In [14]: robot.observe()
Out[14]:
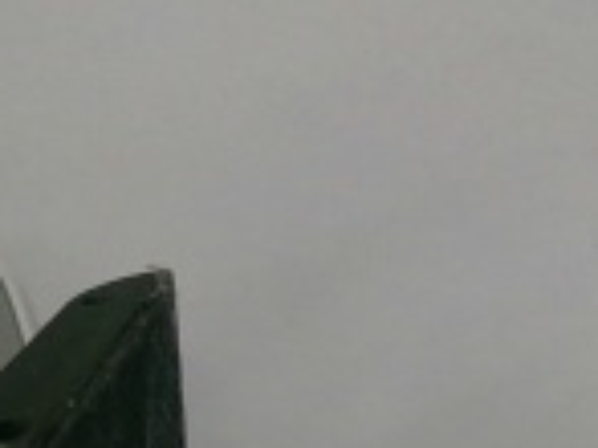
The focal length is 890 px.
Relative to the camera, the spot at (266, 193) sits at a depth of 26.7 cm.
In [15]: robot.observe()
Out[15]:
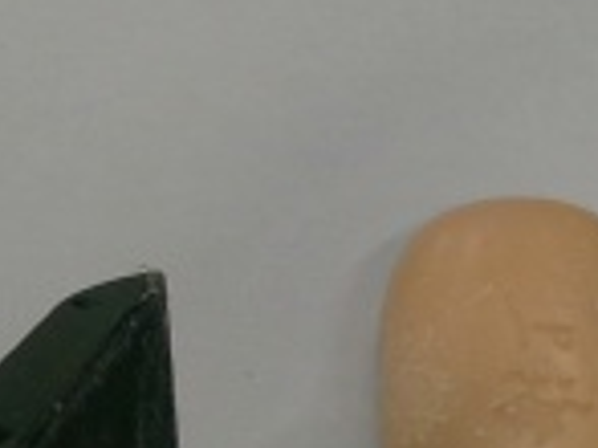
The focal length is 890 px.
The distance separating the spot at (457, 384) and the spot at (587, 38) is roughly 12.5 cm.
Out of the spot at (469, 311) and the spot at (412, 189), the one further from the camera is the spot at (412, 189).
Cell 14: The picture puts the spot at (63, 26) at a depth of 33.3 cm.
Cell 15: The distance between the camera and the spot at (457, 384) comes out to 15.7 cm.
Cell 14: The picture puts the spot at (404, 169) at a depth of 27.0 cm.
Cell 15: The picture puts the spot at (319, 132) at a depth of 22.8 cm.
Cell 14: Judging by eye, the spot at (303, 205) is 26.2 cm from the camera.
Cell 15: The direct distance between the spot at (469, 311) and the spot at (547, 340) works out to 1.6 cm.
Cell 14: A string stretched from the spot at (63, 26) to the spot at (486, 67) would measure 15.3 cm.
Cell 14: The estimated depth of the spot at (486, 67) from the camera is 30.1 cm.
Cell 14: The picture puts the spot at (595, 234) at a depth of 24.7 cm.
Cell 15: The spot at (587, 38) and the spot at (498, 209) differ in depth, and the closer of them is the spot at (498, 209).
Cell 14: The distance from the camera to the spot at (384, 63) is 30.7 cm.
